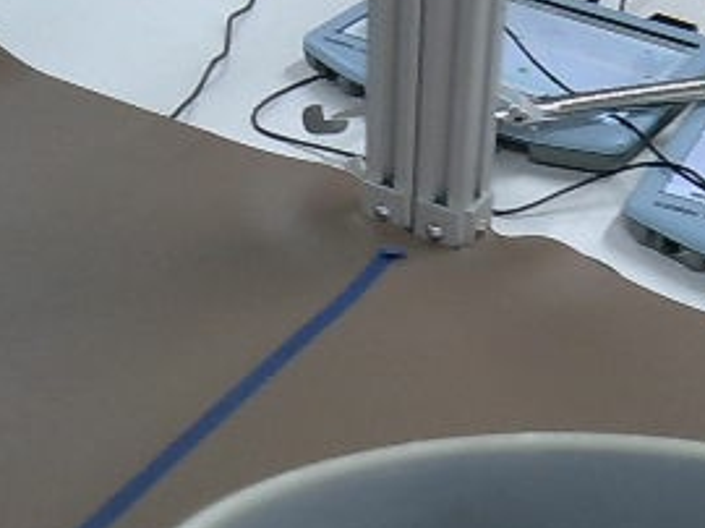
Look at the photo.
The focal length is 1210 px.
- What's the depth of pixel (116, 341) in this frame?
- 58.7 cm
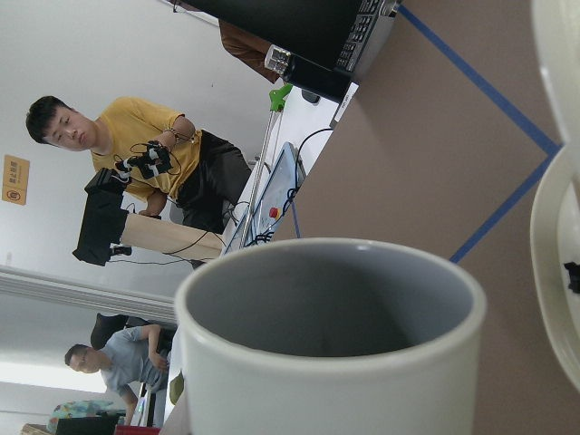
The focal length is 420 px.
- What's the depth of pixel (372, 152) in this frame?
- 61.5 cm
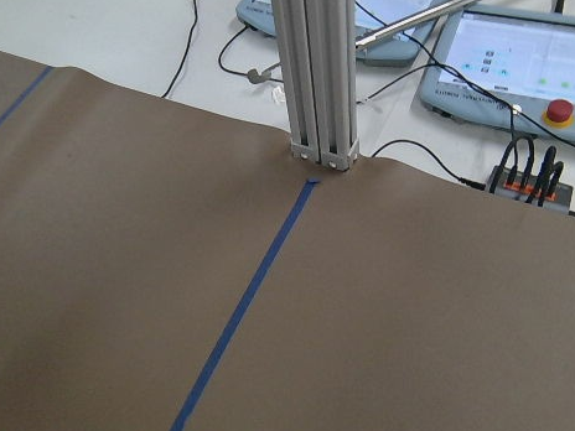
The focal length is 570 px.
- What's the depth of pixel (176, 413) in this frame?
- 52.2 cm
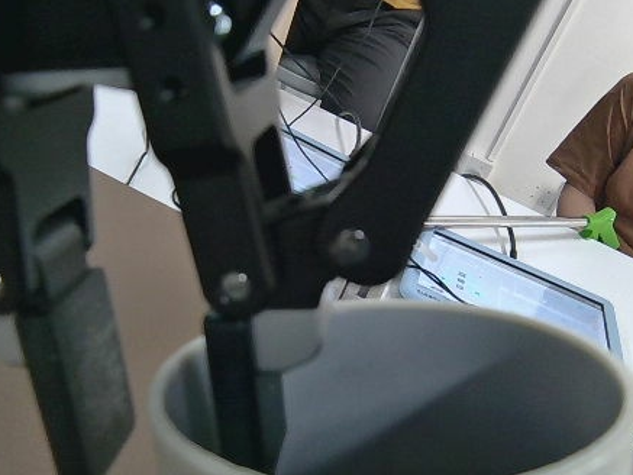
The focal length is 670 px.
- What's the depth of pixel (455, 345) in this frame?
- 14.8 cm
